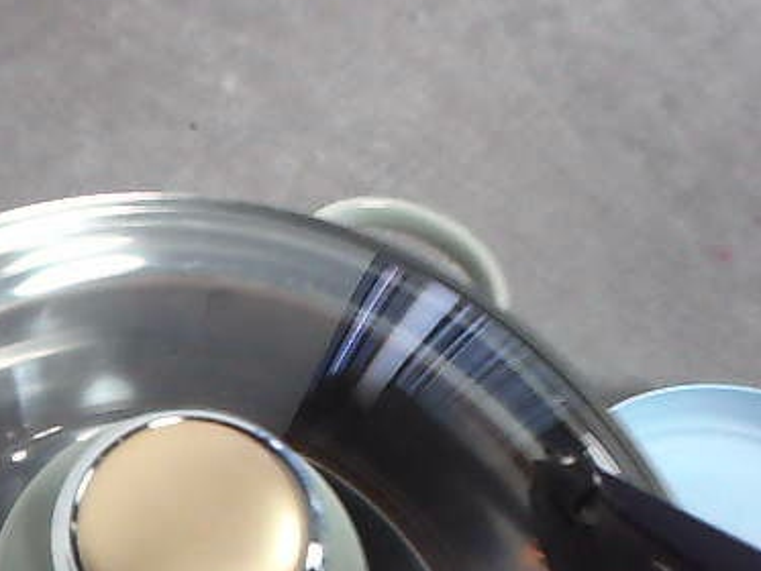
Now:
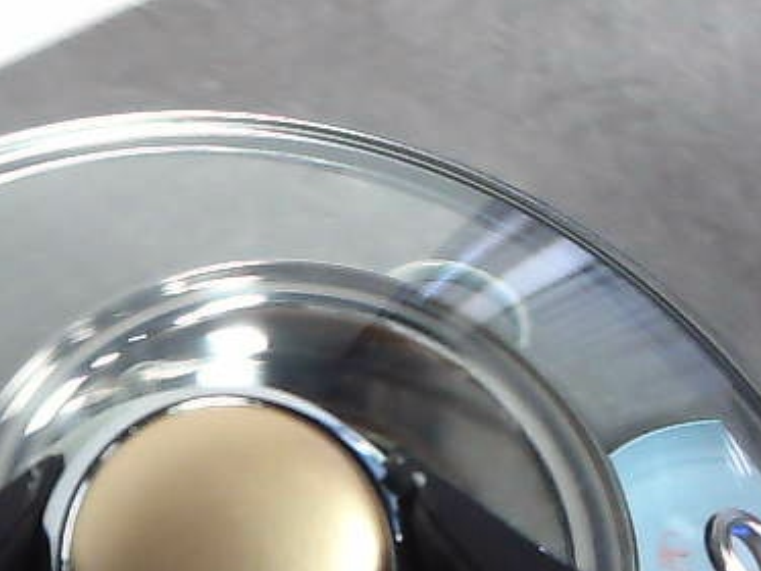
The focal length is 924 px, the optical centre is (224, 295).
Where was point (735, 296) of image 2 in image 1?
[672, 228]
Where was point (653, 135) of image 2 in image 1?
[564, 37]
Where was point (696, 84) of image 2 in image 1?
out of view
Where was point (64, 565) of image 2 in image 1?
moved
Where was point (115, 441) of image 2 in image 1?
moved
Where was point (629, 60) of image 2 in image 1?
out of view
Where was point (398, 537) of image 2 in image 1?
on the gripper
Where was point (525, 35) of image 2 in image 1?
out of view
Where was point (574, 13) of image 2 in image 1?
out of view
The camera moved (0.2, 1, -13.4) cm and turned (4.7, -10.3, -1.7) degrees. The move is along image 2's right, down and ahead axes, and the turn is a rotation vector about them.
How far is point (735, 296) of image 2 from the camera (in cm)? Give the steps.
In image 1: (672, 228)
Lens distortion: small
With the camera's turn undone = (672, 228) rotated by (-4.7, 10.3, 1.7) degrees = (899, 318)
Shift in x = 899 − 735 = 164 px
Pixels from centre = 899 − 224 = 675 px
Depth = (focal length × move right − pixels from centre × move ahead) ÷ shift = (924 × 0.2 − 675 × (-13.4)) ÷ 164 = (184.8 − (-9045)) ÷ 164 = 9229.8 ÷ 164 = 56.3 cm
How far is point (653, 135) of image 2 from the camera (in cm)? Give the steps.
In image 1: (564, 37)
Lens distortion: small
With the camera's turn undone = (564, 37) rotated by (-4.7, 10.3, 1.7) degrees = (766, 112)
Shift in x = 766 − 653 = 113 px
Pixels from centre = 766 − 224 = 542 px
Depth = (focal length × move right − pixels from centre × move ahead) ÷ shift = (924 × 0.2 − 542 × (-13.4)) ÷ 113 = (184.8 − (-7262.8)) ÷ 113 = 7447.6 ÷ 113 = 65.9 cm
